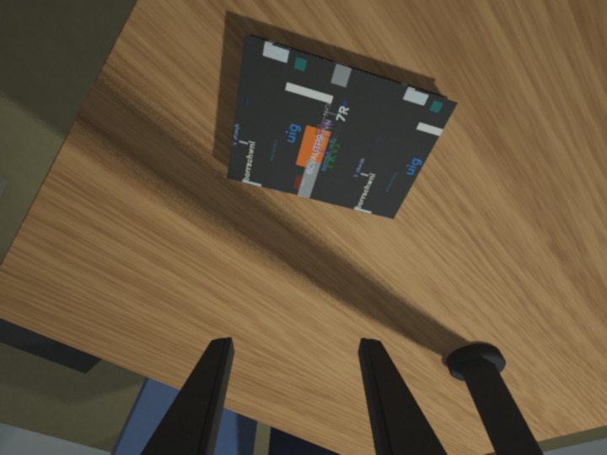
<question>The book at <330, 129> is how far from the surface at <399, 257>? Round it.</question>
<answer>8 in</answer>
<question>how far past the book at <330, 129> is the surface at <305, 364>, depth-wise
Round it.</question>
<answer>11 in</answer>
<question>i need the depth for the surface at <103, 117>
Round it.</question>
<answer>11 in</answer>
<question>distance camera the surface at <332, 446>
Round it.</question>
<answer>30 in</answer>
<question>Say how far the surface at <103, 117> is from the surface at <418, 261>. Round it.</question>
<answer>15 in</answer>
